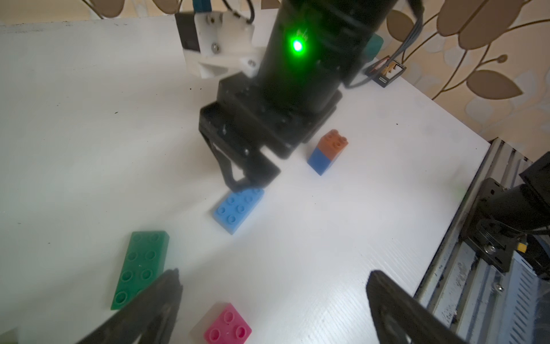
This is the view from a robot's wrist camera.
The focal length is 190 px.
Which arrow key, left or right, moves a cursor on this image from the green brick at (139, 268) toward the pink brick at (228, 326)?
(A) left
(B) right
B

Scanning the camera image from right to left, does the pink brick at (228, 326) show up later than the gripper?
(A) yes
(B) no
A

